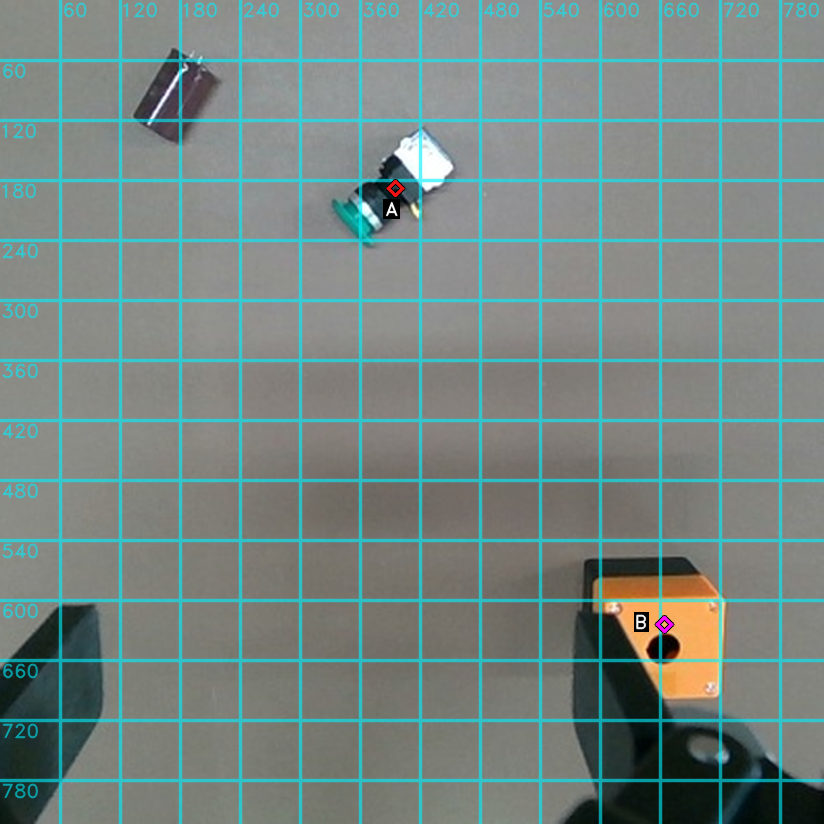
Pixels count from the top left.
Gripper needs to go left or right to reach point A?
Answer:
right
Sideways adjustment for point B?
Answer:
right by 18.7 cm
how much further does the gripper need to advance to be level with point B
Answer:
approximately 33.9 cm
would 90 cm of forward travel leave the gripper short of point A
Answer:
no
